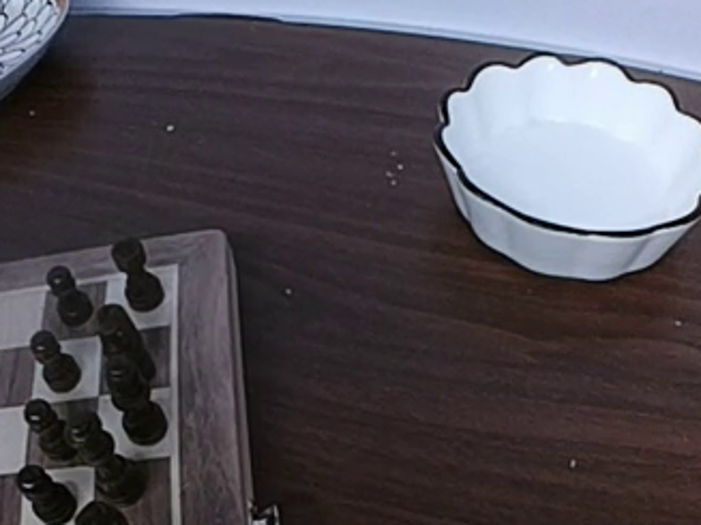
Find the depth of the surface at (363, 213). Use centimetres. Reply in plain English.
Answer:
About 36.9 centimeters.
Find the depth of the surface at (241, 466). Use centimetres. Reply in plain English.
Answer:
About 25.2 centimeters.
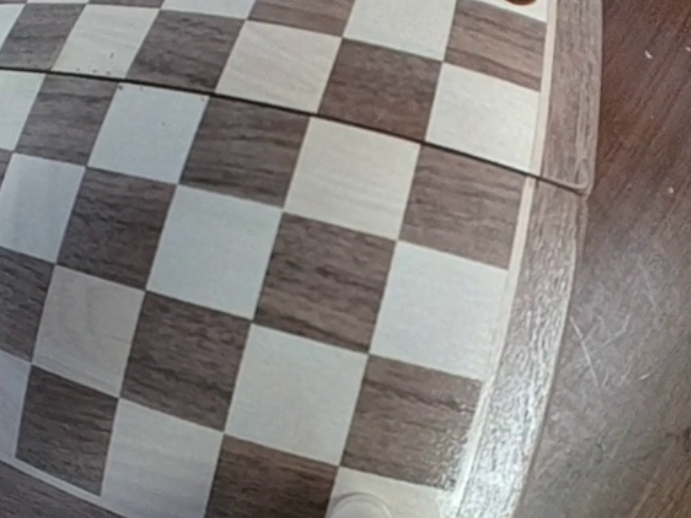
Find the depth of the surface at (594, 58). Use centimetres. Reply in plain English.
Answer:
About 13.8 centimeters.
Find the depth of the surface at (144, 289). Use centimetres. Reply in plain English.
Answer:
About 12.3 centimeters.
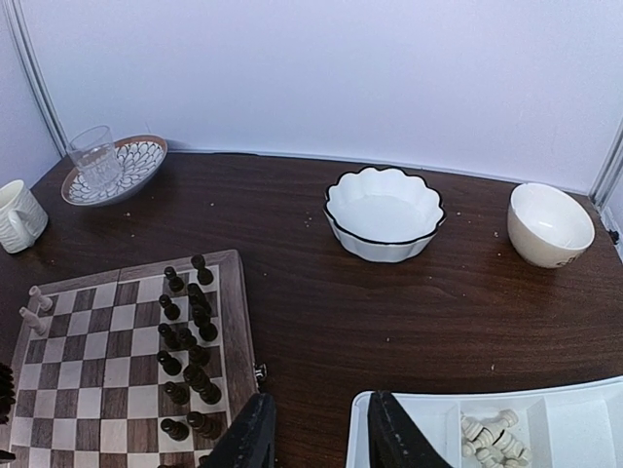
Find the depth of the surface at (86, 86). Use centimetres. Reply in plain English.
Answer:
About 53.4 centimeters.
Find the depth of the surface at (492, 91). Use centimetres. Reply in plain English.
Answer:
About 41.4 centimeters.
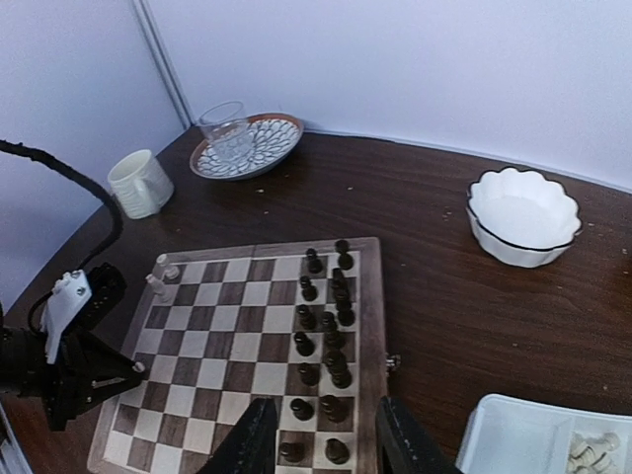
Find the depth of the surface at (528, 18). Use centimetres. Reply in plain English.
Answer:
About 31.8 centimeters.
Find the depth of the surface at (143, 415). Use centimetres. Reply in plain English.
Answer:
About 26.0 centimeters.
